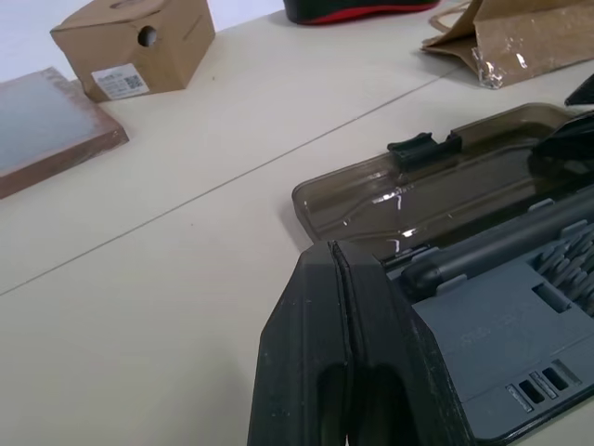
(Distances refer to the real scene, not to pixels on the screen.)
### Let me check the distance from the spot at pixel x=477, y=129 to the spot at pixel x=74, y=261.
about 11.0 in

### Relative to the camera, is the spot at pixel x=451, y=288 nearer than the spot at pixel x=535, y=164? Yes or no?
yes

### Can you see whether the spot at pixel x=419, y=58 or the spot at pixel x=516, y=259 is farther from the camera?
the spot at pixel x=419, y=58

### Estimate the distance between the camera and the spot at pixel x=74, y=261.
about 8.8 in

### How far is the spot at pixel x=477, y=129 from me, looking through this camera?
about 10.0 in

### Estimate depth: the spot at pixel x=0, y=231.
about 10.2 in

### How far are the spot at pixel x=419, y=58 and the spot at pixel x=451, y=288 from each other?
about 12.6 in

### Based on this photo, what's the distance between the spot at pixel x=0, y=231 and the spot at pixel x=535, y=164?
about 14.3 in

